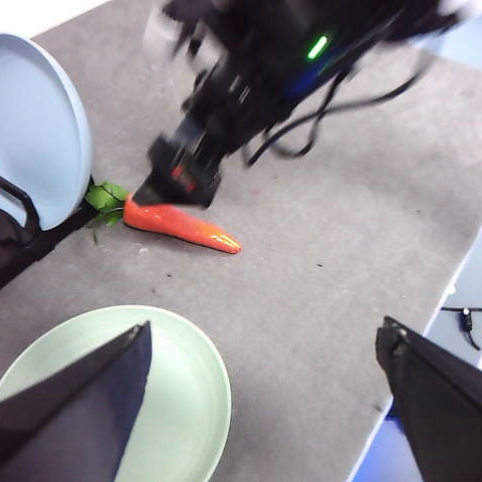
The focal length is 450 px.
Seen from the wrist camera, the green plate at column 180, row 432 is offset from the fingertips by 3 in left.
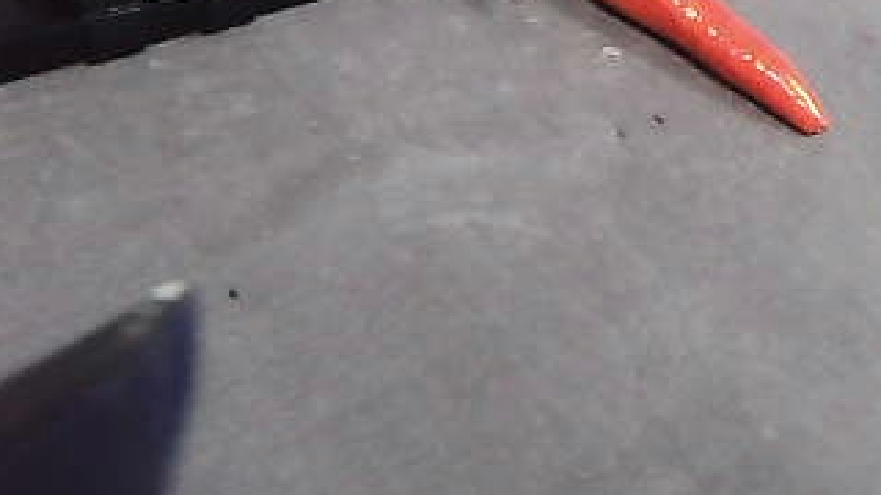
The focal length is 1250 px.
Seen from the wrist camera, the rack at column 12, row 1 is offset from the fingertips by 9 in left.
